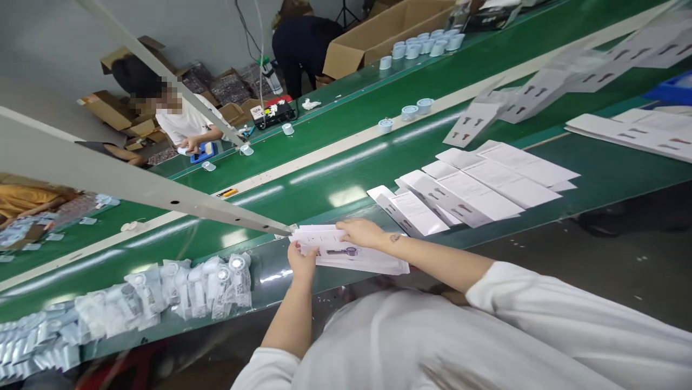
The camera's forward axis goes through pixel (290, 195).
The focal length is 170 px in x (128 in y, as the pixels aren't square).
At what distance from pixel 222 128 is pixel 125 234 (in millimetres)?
960

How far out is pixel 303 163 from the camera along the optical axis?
0.795 m

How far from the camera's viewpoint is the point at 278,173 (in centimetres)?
82.6

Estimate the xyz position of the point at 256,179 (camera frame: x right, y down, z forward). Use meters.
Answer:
(-0.168, -0.108, 0.843)

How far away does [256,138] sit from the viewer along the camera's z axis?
101.4 centimetres

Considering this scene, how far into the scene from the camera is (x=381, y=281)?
3.226 ft

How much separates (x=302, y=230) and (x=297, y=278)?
20.4 centimetres

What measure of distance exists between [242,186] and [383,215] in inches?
25.09

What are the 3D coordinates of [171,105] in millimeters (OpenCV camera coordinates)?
(-656, -665, 940)

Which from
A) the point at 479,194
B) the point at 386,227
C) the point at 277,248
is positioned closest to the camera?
the point at 479,194

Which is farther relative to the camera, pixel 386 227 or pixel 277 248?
pixel 277 248

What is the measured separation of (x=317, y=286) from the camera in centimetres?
93.7

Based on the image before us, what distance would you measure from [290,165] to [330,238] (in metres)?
0.486

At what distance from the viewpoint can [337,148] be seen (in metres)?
0.765

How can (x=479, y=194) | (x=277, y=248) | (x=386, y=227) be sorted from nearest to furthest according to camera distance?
(x=479, y=194)
(x=386, y=227)
(x=277, y=248)

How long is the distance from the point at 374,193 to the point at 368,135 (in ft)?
1.213

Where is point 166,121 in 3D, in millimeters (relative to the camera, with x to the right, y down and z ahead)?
(-784, -625, 1076)

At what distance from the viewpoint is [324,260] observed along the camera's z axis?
547 millimetres

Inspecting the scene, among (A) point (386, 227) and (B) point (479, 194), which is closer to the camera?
(B) point (479, 194)

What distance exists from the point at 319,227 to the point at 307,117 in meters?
0.791

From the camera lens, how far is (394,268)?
0.491 meters

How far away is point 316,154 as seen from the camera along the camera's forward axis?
30.70 inches
